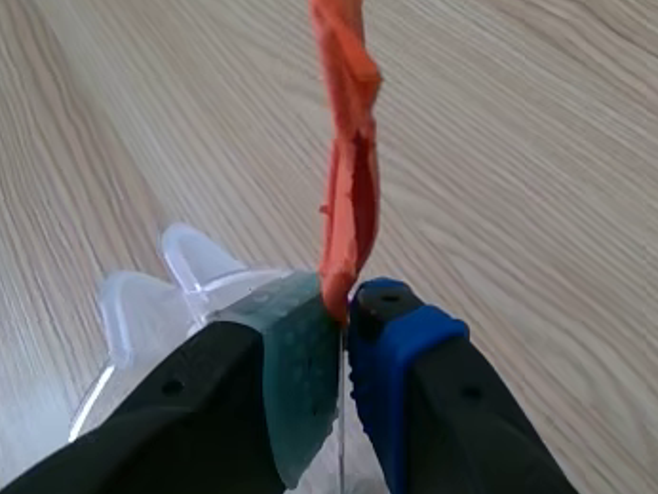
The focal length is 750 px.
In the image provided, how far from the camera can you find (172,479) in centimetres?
8.1

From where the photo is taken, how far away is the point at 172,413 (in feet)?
0.28

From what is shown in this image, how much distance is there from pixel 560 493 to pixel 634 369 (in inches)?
6.23

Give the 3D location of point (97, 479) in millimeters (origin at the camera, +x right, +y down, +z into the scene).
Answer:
(-22, 22, 72)

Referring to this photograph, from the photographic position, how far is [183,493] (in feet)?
0.27

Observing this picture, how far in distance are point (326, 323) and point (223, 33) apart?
1.002ft

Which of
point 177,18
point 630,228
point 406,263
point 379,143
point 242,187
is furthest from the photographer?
point 177,18

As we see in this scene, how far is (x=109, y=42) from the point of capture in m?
0.45

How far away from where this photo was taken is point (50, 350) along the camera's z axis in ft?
1.14

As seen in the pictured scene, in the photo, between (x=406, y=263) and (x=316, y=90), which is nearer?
(x=406, y=263)

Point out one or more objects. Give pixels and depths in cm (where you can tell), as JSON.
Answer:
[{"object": "thin plate", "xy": [341, 483], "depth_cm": 23.8}, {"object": "orange tag", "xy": [343, 101]}]

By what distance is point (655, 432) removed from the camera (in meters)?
0.20

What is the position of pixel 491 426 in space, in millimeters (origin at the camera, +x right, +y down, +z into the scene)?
(18, 20, 80)

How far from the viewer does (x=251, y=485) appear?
0.330ft

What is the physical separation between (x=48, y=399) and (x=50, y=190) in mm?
121

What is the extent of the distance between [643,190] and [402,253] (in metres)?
0.09

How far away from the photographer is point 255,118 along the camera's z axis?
34.9 centimetres

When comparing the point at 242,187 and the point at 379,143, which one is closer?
the point at 379,143
